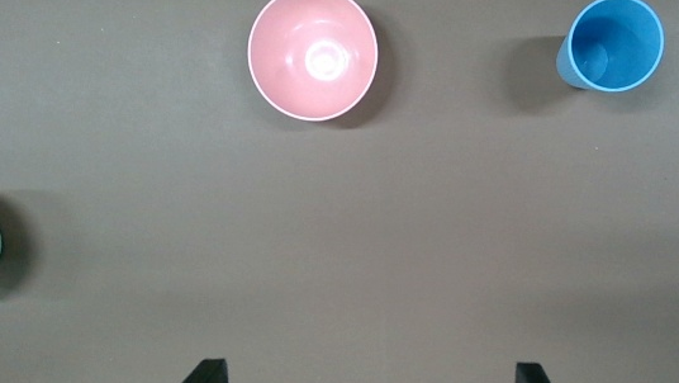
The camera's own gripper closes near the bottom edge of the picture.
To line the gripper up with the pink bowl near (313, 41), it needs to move 9.0cm left.
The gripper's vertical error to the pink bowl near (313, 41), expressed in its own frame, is 18.3cm up.
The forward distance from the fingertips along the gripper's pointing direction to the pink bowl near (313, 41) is 39.8cm.
